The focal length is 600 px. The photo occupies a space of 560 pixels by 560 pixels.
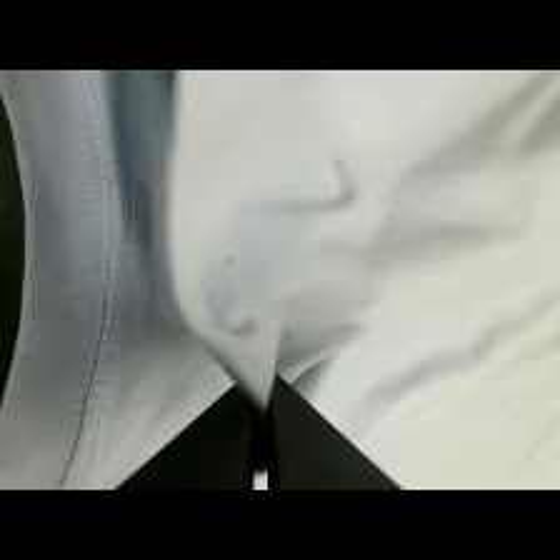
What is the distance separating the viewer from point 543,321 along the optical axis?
0.311 m

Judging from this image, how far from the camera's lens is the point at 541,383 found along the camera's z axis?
0.343m

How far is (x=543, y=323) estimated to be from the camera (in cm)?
31.2

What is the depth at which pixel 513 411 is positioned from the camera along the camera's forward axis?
0.336m

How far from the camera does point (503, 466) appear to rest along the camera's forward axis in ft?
1.145

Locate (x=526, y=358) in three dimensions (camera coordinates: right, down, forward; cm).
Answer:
(14.1, 3.7, 31.9)

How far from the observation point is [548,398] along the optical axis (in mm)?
355

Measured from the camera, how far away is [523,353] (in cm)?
31.4

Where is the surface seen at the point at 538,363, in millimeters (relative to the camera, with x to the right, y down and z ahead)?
(153, 41, 330)

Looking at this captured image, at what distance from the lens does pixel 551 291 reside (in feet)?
0.998

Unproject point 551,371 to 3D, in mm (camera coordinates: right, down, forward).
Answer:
(165, 47, 342)

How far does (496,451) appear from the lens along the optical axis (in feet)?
1.112
